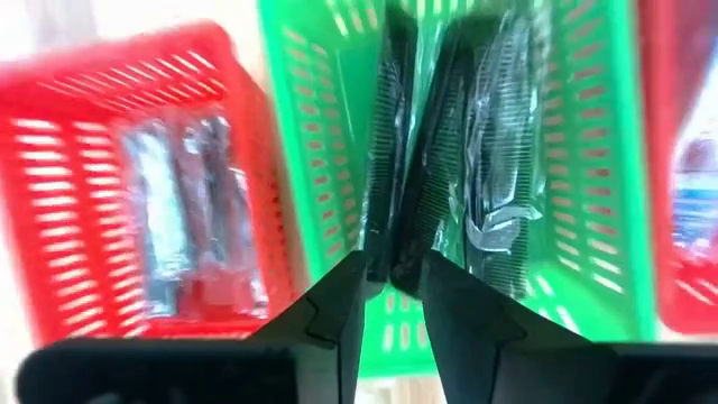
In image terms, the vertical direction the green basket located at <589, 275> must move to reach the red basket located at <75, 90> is up.
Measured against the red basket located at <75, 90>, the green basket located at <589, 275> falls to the right in the image.
